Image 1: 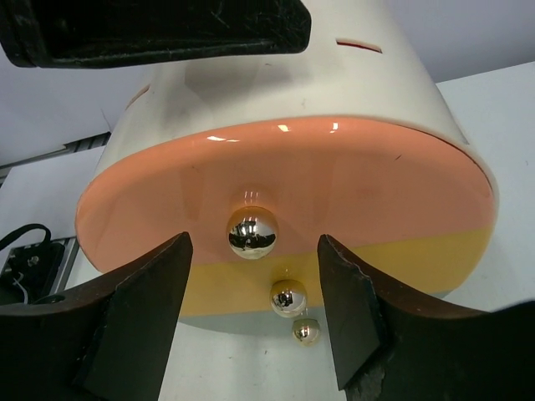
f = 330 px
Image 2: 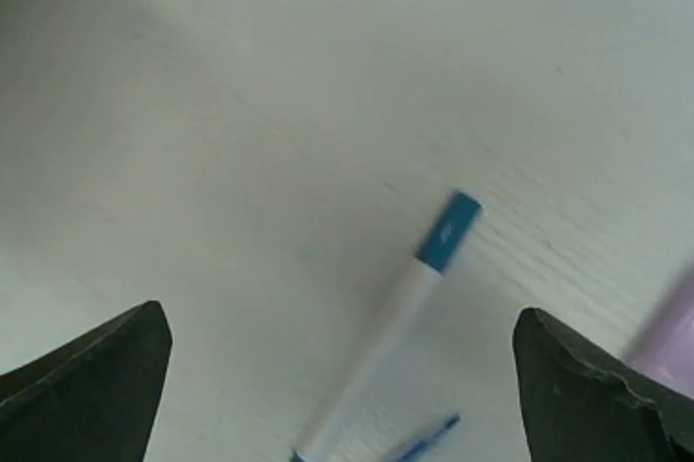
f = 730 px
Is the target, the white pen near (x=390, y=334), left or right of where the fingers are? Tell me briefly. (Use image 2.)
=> The white pen near (x=390, y=334)? right.
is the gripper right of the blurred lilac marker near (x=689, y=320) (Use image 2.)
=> No.
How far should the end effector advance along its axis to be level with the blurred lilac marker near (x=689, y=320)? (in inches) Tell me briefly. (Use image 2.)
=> 2.3 inches more.
